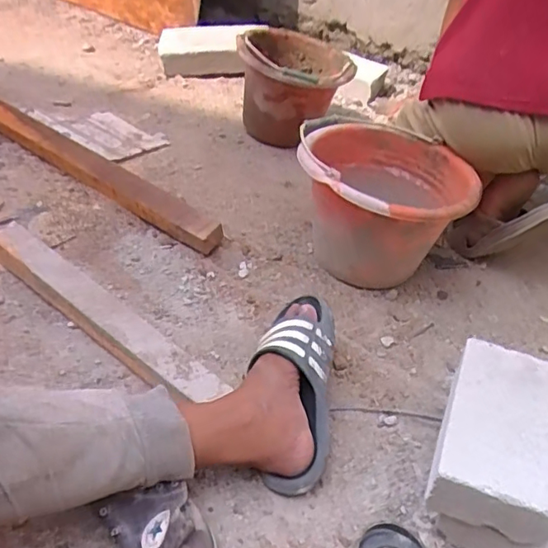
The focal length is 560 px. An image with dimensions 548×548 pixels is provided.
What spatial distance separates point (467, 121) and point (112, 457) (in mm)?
725

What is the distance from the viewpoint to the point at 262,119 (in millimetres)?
1286

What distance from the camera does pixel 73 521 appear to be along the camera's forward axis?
622 millimetres

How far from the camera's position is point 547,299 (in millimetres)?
999

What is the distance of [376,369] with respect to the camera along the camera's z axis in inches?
32.96

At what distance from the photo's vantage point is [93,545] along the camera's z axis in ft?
2.004

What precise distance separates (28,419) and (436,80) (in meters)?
0.825

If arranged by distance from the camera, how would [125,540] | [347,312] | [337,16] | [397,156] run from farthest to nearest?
[337,16]
[397,156]
[347,312]
[125,540]

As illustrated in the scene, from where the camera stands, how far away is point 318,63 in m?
1.419

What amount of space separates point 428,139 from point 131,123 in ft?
2.488

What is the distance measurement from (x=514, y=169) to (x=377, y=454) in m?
0.522

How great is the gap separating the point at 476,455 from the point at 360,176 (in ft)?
2.043

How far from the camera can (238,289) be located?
93.3 centimetres

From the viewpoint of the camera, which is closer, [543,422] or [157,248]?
[543,422]

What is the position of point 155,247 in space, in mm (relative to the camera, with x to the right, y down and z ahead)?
(-208, -47, 975)

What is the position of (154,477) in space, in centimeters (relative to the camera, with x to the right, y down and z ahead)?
(-12.5, 21.3, 58.1)

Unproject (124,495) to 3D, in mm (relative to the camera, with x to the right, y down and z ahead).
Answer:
(-167, 247, 618)

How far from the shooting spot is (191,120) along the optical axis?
142.3cm

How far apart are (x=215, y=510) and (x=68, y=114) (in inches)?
45.31

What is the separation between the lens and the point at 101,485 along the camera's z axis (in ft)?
1.816

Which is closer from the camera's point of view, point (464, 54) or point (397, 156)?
point (464, 54)

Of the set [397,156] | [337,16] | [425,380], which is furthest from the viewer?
[337,16]

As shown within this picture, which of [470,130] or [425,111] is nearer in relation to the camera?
[470,130]
